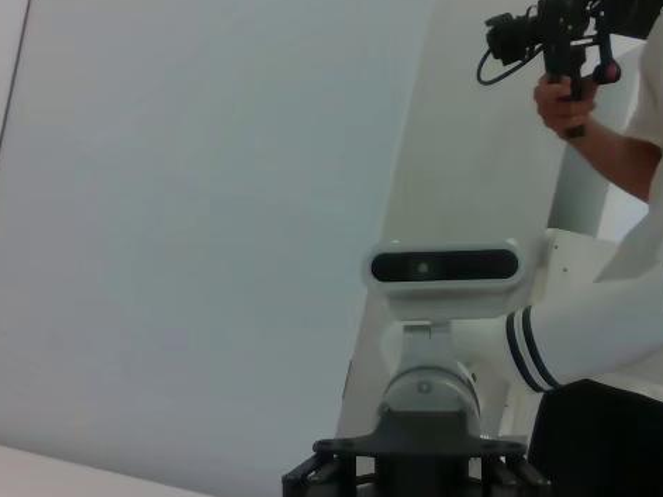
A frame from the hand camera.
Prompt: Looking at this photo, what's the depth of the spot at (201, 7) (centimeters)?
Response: 83.6cm

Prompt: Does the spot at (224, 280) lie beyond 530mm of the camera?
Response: Yes

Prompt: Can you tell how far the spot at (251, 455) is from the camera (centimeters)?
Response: 85.1cm

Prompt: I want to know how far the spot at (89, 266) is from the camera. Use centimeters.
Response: 84.2cm

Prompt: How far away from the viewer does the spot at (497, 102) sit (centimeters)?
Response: 177.6cm

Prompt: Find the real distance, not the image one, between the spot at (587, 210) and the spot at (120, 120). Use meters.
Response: 1.396m

